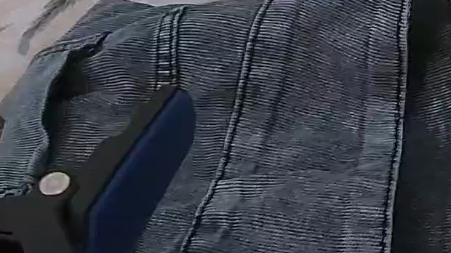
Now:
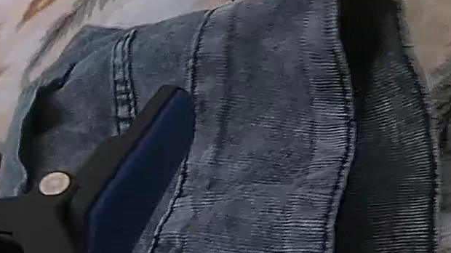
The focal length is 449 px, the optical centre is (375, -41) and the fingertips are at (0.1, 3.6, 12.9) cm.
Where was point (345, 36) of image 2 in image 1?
[410, 37]
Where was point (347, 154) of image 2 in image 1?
[396, 149]
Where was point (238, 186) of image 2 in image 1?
[289, 172]
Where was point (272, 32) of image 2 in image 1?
[333, 25]
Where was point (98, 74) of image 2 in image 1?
[139, 46]
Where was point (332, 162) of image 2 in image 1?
[382, 155]
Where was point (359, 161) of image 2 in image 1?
[407, 157]
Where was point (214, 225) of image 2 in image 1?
[268, 207]
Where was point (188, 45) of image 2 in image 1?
[246, 28]
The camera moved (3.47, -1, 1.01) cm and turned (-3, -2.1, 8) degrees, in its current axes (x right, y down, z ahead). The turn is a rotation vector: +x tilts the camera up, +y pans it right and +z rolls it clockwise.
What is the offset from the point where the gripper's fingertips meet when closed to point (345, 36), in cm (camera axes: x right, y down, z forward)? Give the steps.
In image 1: (410, 37)
Lens distortion: small
Without the rotation = (410, 37) rotated by (3, 2.1, -8) degrees = (435, 7)
Disparity in x = 435 − 345 = 90 px
Pixels from centre = 435 − 375 = 60 px
Depth = (focal length × move right − pixels from centre × move ahead) / disparity = (449 × 3.47 − 60 × 1.01) / 90 = (1558.03 − 60.6) / 90 = 1497.43 / 90 = 16.6 cm
Right of the camera = (x − centre x) × depth / focal length = (345 − 375) × 16.6 / 449 = -1.1 cm
Down from the camera = (y − centre y) × depth / focal length = (36 − (-41)) × 16.6 / 449 = 2.8 cm
From the fingertips = (right, down, depth) − fingertips = (-1.1, 2.8, 16.6) − (0.1, 3.6, 12.9) = (-1.2, -0.8, 3.7) cm
Is that point where the fingertips would close? no
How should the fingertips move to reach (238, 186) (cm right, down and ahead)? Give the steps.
In image 1: (289, 172)
Lens distortion: too large to triangulate
Estimated depth ≈ 14.1 cm
Right of the camera ≈ -4.9 cm
Down from the camera ≈ 8.2 cm
From the fingertips = (right, down, depth) − fingertips = (-4.9, 8.2, 14.1) − (0.1, 3.6, 12.9) = (-5.0, 4.6, 1.2) cm
Is that point where the fingertips would close? no
